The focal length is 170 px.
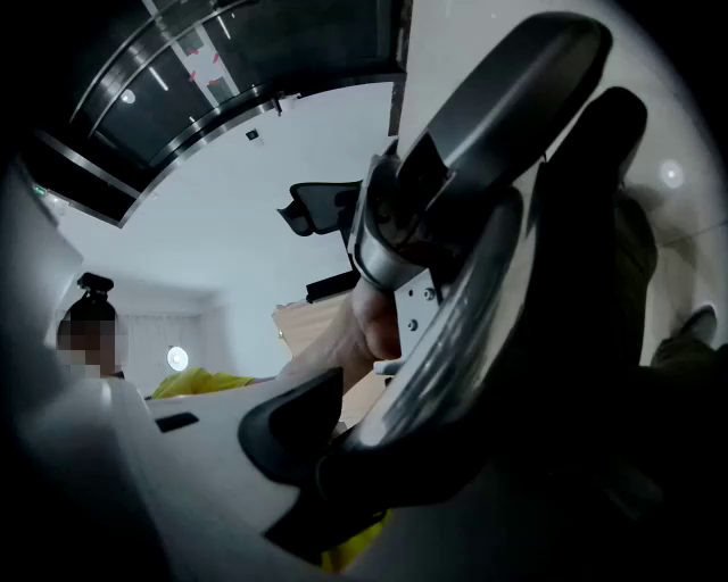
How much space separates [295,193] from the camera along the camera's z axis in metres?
0.871

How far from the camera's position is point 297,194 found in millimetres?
885

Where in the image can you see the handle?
[454,330]
